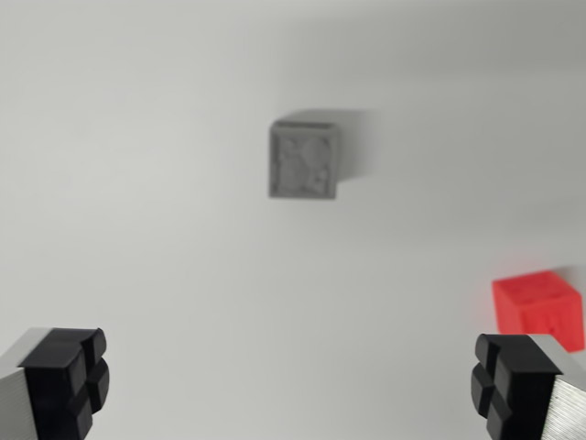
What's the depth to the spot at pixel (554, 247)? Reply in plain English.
Roughly 0.424 m from the viewpoint.

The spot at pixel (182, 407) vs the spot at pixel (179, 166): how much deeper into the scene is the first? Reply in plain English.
I'd say 0.070 m.

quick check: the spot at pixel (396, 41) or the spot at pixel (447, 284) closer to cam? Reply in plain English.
The spot at pixel (396, 41) sits closer.

